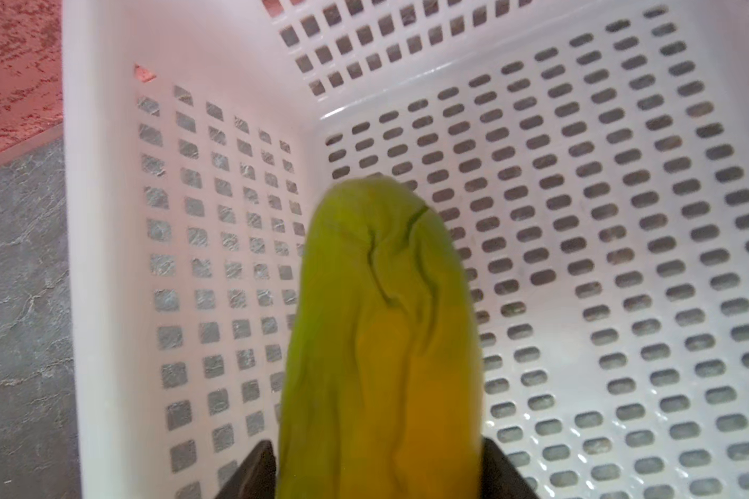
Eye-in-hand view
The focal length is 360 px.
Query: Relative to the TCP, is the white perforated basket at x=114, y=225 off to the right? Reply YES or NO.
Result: NO
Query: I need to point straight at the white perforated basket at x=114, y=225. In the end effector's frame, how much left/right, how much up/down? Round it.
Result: left by 7 cm, then up by 5 cm
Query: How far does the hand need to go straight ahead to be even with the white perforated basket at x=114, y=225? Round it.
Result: 3 cm
